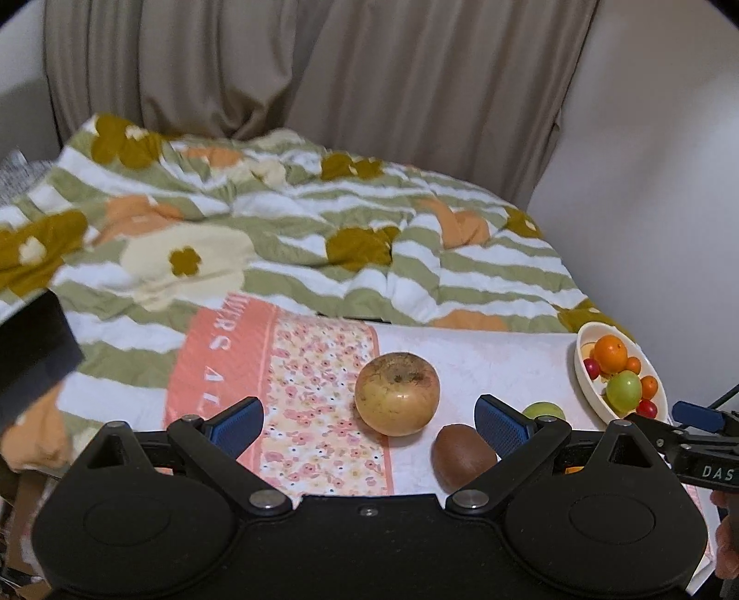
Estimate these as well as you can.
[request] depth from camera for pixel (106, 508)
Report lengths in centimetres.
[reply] Looks like 4.6cm.
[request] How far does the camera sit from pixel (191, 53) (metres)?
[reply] It's 0.786m away.
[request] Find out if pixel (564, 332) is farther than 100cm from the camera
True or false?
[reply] false
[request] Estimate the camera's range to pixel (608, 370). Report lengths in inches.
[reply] That's 15.8in.
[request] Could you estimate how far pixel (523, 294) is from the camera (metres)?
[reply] Roughly 0.824m.
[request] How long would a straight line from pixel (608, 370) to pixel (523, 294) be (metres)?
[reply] That's roughly 0.450m.
